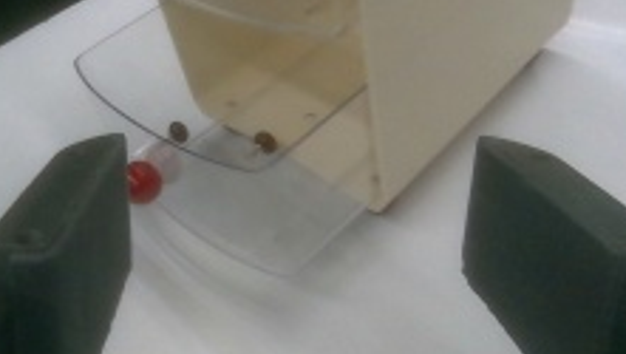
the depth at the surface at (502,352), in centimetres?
Depth: 22.6 cm.
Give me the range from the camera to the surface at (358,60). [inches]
8.0 in, roughly.
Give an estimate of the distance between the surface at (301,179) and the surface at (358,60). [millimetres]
I'd say 44 mm.
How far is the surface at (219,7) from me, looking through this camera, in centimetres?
The depth is 20.7 cm.
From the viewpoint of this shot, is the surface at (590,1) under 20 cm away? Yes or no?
no
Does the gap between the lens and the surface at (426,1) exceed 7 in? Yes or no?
yes
